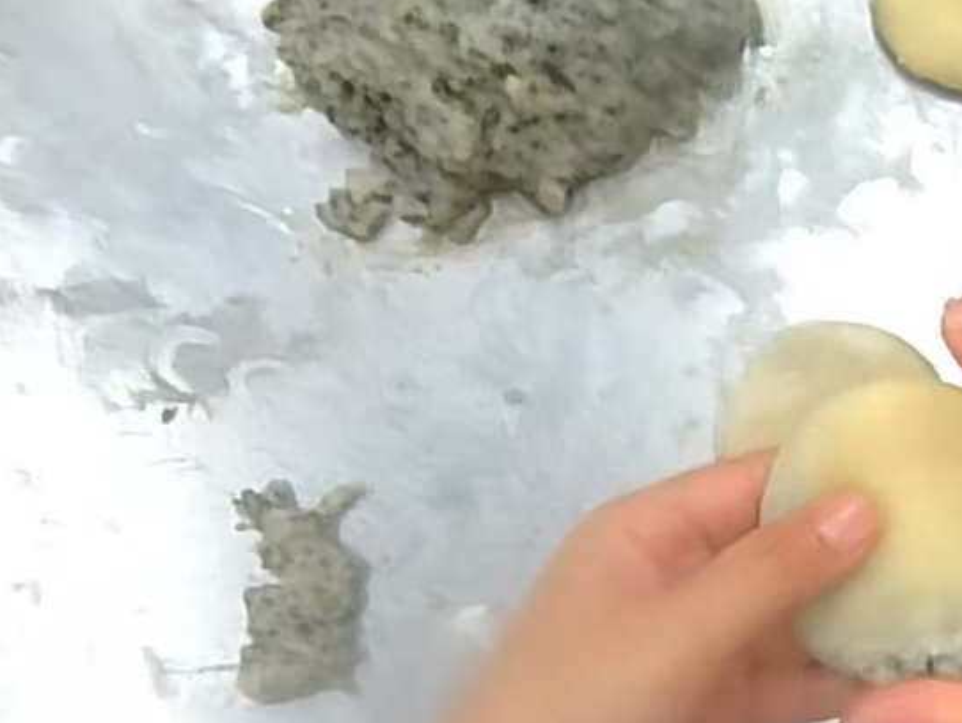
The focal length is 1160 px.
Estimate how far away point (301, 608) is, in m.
0.35
